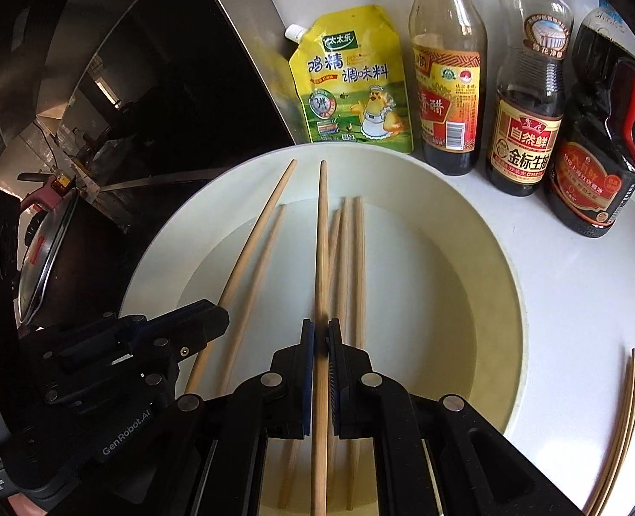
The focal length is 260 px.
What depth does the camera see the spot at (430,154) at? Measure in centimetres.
23.4 cm.
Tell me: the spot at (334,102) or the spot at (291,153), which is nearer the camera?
The spot at (291,153).
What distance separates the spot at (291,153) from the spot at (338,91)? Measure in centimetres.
11.5 cm.
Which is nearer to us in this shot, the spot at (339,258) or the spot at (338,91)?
The spot at (339,258).
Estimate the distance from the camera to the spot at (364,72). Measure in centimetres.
22.1 cm.
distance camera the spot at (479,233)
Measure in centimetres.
12.9 cm.
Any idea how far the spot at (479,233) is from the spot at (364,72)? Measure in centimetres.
20.6 cm.
